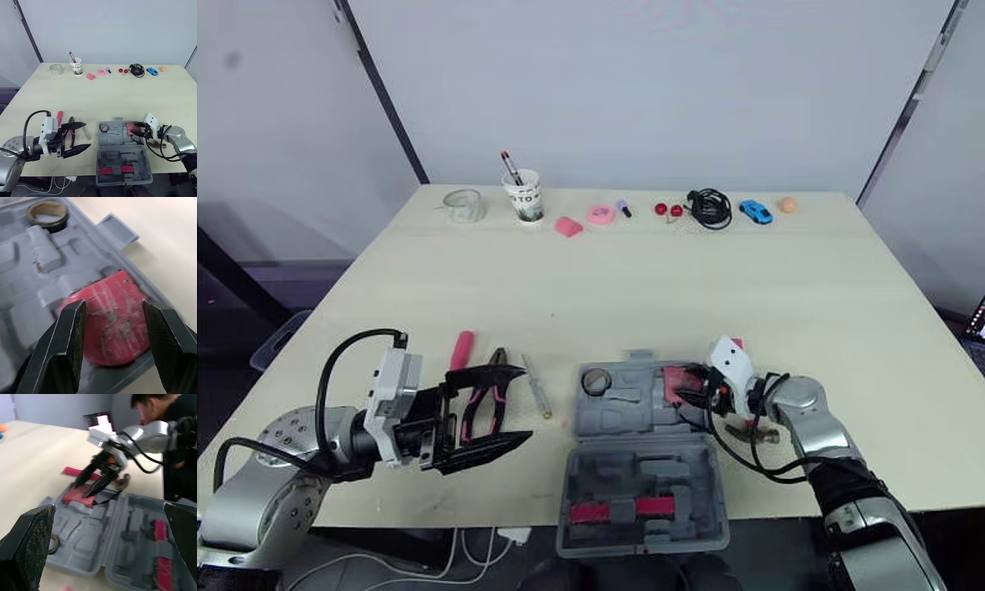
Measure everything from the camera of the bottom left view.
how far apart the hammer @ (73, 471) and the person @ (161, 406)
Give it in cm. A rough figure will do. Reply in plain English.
The distance of the hammer @ (73, 471) from the person @ (161, 406) is about 67 cm.
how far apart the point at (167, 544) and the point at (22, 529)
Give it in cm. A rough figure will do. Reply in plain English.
The distance of the point at (167, 544) from the point at (22, 529) is about 24 cm.
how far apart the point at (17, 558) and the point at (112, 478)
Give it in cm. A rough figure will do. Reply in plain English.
The distance of the point at (17, 558) from the point at (112, 478) is about 29 cm.
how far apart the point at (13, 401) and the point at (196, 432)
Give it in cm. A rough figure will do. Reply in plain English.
The distance of the point at (13, 401) from the point at (196, 432) is about 103 cm.
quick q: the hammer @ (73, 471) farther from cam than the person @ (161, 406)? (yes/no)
No
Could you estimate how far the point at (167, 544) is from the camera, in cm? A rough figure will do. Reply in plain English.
The camera is separated from the point at (167, 544) by 25 cm.
